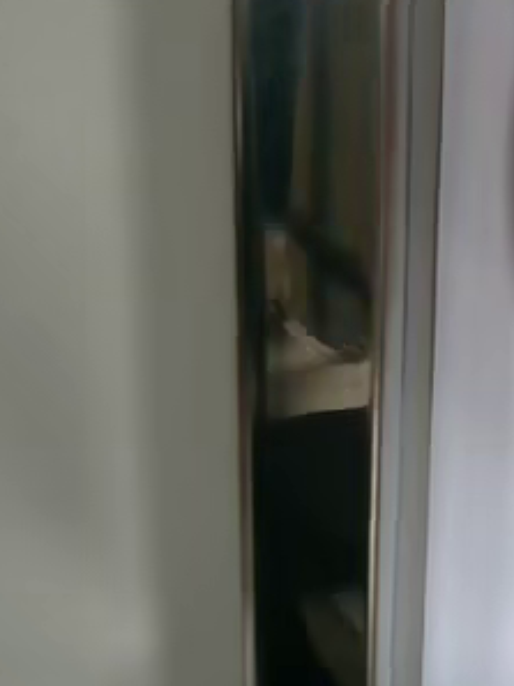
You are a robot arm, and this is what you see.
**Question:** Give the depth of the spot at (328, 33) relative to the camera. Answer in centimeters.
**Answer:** 6.7cm

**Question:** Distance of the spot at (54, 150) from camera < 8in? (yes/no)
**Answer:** yes

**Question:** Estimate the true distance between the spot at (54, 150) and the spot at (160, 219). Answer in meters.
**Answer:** 0.013m

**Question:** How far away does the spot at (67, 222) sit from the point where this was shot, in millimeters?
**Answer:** 101mm

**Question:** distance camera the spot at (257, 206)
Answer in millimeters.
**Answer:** 72mm

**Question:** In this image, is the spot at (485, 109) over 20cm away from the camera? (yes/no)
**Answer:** no

